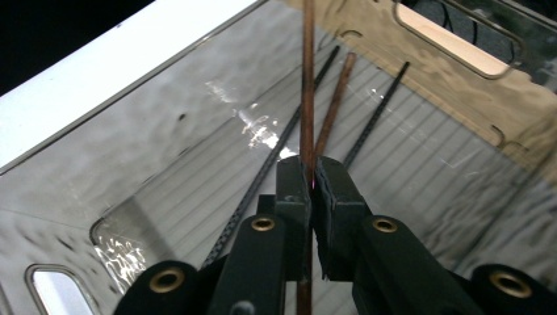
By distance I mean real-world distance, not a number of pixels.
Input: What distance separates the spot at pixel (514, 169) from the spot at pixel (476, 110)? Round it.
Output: 5 cm
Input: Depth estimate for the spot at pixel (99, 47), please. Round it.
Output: 26 cm
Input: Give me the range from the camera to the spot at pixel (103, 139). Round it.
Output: 15 cm
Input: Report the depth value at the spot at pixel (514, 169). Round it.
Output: 19 cm
